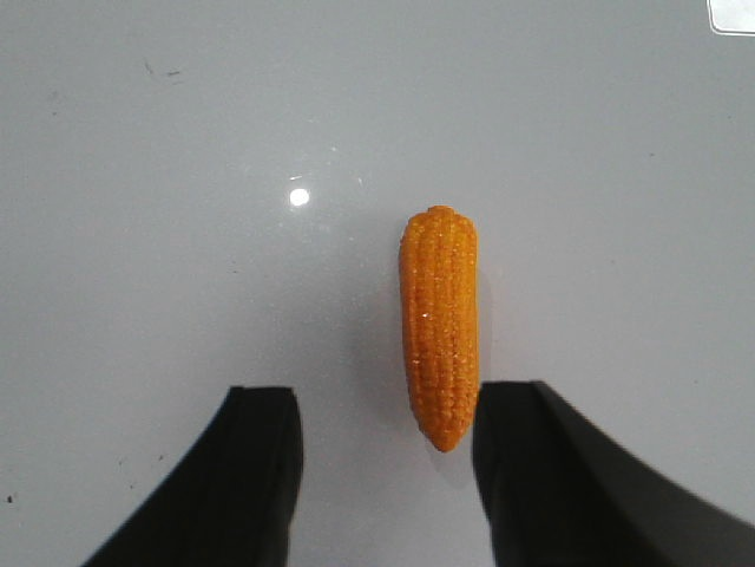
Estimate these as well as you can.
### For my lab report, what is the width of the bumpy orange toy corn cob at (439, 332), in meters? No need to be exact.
Roughly 0.04 meters.

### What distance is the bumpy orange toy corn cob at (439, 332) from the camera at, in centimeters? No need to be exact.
The depth is 31 centimeters.

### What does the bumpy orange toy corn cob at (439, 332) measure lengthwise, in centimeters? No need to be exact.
I'd guess 14 centimeters.

